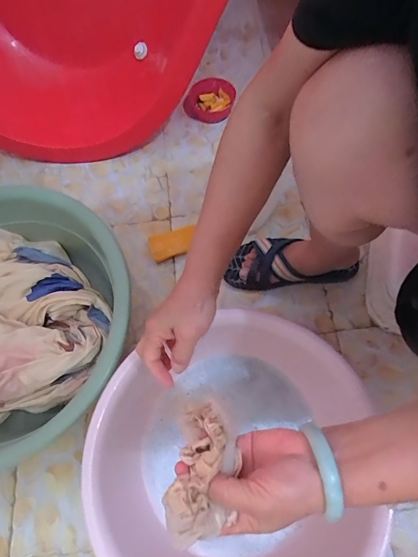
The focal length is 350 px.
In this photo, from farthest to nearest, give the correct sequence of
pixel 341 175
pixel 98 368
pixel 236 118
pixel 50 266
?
pixel 50 266
pixel 98 368
pixel 236 118
pixel 341 175

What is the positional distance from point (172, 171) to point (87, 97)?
380mm

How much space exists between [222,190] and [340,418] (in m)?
0.452

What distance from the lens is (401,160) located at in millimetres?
253

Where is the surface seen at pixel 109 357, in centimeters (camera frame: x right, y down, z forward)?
(-14.3, 11.3, 50.4)

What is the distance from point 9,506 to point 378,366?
676mm

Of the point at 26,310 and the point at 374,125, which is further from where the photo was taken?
the point at 26,310

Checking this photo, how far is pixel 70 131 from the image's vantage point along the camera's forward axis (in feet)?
2.601

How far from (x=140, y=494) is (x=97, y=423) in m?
0.145

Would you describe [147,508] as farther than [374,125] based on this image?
Yes

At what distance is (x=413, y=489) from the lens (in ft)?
0.894

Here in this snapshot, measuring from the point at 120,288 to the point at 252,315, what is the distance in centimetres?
21.6

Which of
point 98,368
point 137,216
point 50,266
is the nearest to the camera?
point 98,368

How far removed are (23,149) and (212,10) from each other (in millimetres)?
484

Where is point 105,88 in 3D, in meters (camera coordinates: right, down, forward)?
(-0.291, -0.534, 0.984)

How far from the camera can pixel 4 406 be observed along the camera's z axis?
54.6 cm

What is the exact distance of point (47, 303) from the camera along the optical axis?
1.934ft

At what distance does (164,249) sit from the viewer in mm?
722

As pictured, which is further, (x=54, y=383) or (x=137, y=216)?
(x=137, y=216)

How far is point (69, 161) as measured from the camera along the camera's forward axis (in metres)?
0.804

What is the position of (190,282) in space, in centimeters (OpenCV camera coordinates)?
(-2.1, 0.4, 39.4)

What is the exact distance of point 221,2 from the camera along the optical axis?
0.637 m

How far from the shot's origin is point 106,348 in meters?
0.517
